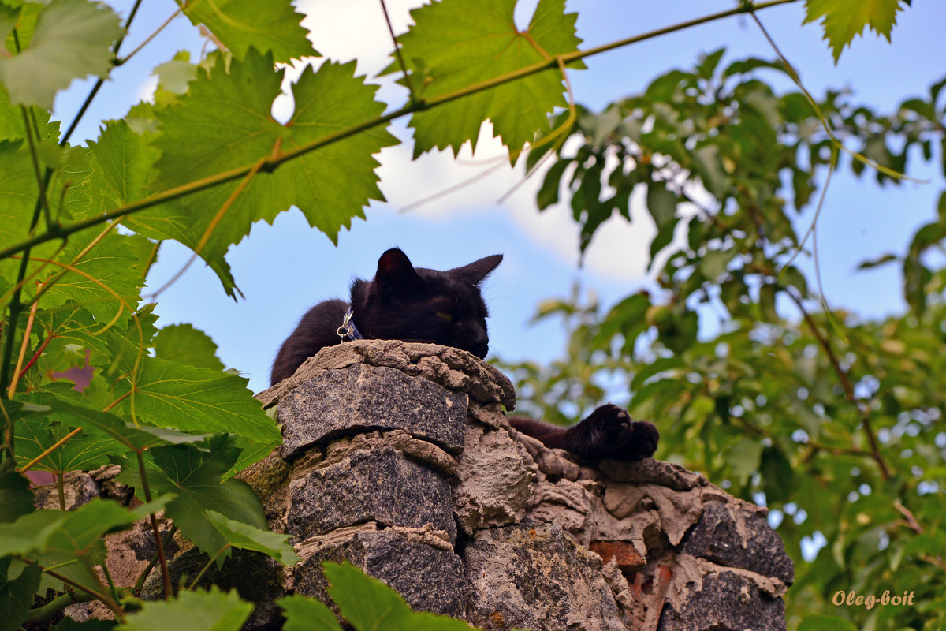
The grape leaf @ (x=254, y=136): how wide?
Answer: Best guess: 6.2 in.
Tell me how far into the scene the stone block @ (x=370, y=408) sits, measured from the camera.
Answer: Depth: 29.3 in.
